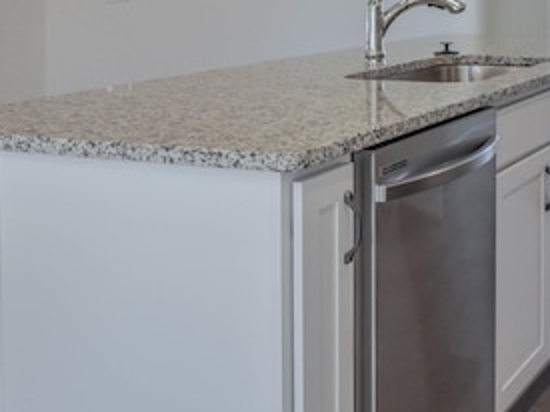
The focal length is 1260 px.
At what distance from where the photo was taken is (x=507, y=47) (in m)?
4.24

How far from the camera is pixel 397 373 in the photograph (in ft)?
7.32

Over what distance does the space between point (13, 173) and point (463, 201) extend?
3.01 feet

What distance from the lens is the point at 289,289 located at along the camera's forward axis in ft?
6.17

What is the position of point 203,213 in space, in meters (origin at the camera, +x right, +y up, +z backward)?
(-0.11, -0.01, -1.91)

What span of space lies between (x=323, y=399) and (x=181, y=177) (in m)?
0.42

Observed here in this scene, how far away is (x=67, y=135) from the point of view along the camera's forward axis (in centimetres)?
203

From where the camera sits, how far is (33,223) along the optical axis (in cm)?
208

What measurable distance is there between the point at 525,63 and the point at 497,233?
40.8 inches

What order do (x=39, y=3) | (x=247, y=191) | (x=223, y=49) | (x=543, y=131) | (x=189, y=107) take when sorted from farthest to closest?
1. (x=223, y=49)
2. (x=39, y=3)
3. (x=543, y=131)
4. (x=189, y=107)
5. (x=247, y=191)

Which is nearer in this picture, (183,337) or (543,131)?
(183,337)

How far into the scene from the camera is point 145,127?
6.94 ft

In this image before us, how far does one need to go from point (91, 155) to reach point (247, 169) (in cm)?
28

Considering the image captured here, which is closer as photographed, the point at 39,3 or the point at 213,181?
the point at 213,181

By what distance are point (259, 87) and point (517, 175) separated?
0.64 metres

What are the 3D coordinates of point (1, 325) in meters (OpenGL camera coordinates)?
(-0.46, -0.20, -2.13)

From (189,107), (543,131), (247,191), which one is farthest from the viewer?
(543,131)

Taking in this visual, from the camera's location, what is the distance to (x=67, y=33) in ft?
16.4

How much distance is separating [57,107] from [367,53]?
1.50 meters

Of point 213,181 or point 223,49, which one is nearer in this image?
point 213,181

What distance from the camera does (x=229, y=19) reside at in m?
5.99

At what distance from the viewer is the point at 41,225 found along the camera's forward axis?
2.07 m

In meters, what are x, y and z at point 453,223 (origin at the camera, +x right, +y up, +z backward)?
(0.35, -0.03, -2.47)
